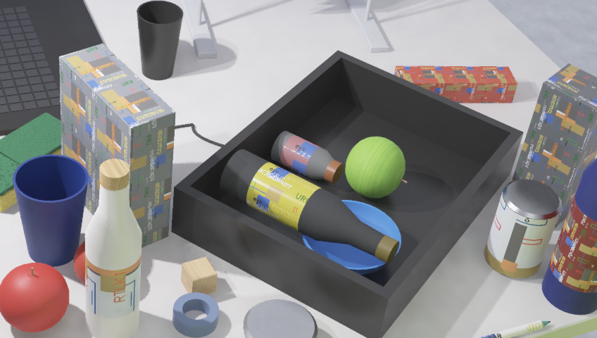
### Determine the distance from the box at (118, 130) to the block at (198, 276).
19cm

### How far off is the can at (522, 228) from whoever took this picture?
132cm

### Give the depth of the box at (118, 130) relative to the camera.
123cm

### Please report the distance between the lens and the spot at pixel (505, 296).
135cm

